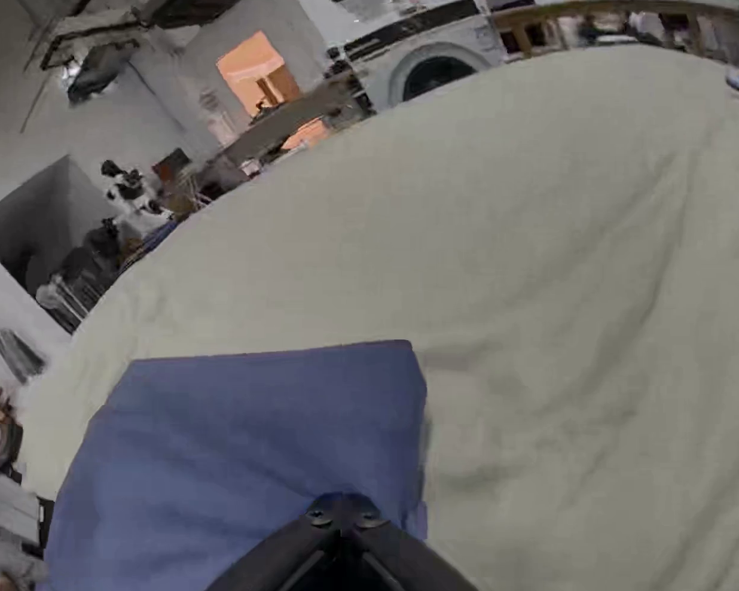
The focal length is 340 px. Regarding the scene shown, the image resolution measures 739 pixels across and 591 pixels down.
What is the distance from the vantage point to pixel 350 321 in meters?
0.205

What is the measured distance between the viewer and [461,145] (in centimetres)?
36.8

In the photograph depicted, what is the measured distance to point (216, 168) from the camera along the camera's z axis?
5.510 meters

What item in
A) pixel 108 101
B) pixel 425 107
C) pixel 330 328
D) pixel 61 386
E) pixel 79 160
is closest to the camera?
pixel 330 328

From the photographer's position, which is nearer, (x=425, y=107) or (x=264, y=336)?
(x=264, y=336)

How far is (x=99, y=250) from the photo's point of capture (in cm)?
394.1

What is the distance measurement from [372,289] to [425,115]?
1.755ft

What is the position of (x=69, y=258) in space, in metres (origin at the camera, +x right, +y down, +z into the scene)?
(-4.076, -0.693, 3.453)

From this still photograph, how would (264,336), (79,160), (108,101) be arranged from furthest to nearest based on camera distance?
(108,101) → (79,160) → (264,336)

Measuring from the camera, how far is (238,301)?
30.8 centimetres

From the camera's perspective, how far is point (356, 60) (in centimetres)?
120.0

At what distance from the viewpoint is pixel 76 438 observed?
0.917 ft

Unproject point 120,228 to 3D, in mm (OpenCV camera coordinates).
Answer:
(-3570, -1124, 4044)

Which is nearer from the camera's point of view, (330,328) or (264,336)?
(330,328)

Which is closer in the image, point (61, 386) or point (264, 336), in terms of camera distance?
point (264, 336)

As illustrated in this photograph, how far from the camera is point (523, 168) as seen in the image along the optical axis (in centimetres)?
26.1

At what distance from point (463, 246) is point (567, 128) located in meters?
0.225

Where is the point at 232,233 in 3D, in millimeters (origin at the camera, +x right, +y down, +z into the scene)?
(-230, -111, 548)

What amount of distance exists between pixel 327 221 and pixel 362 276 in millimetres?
144

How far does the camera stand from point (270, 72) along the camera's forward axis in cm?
545.7

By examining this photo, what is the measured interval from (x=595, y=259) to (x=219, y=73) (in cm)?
723.0

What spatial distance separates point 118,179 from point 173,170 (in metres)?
1.892

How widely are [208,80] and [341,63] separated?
4653 mm
